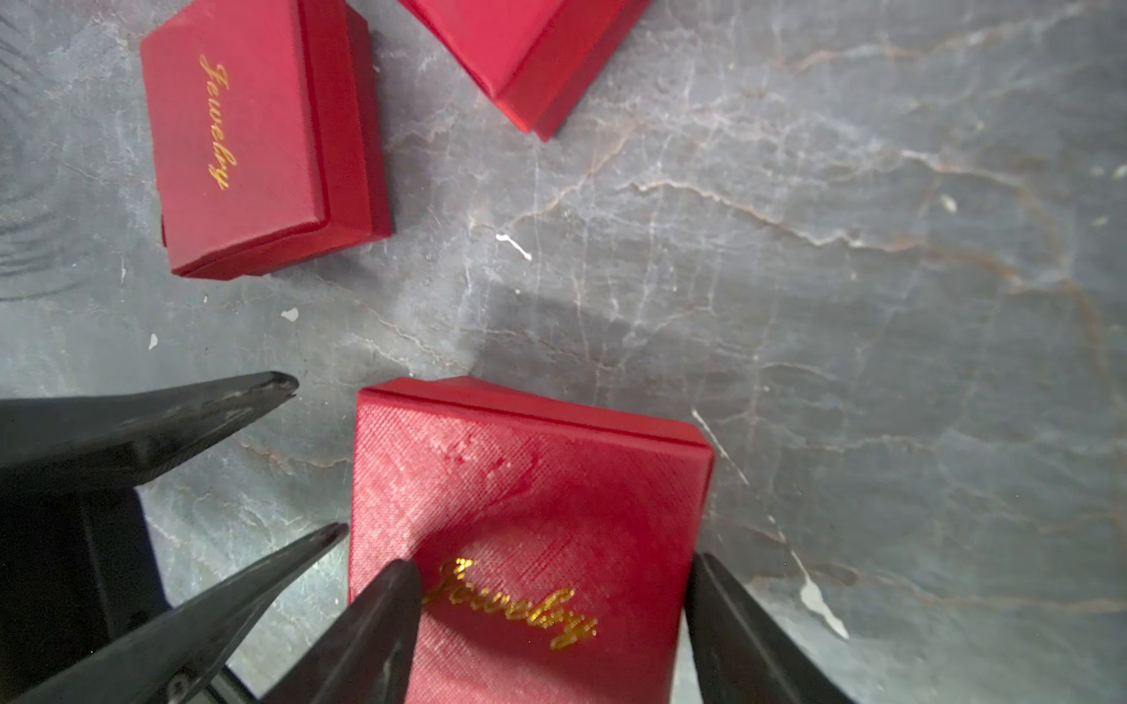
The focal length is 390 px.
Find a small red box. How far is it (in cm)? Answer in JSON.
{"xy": [260, 77], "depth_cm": 12.7}
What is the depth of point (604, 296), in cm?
12.5
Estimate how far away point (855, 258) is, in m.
0.101
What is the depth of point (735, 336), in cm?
11.2
